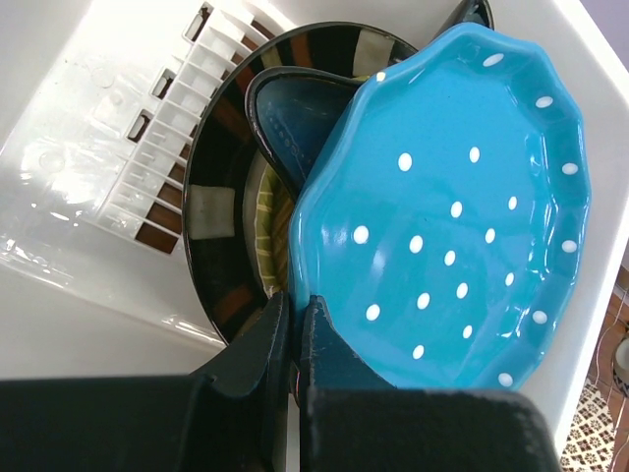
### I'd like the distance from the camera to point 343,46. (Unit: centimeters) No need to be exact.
about 22 centimeters

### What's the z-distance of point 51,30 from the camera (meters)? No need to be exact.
about 0.21 meters

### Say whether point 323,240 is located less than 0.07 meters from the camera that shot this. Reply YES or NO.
NO

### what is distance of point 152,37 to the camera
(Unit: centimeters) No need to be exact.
about 24 centimeters

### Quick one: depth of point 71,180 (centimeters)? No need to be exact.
about 22 centimeters

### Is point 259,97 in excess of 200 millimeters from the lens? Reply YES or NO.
NO

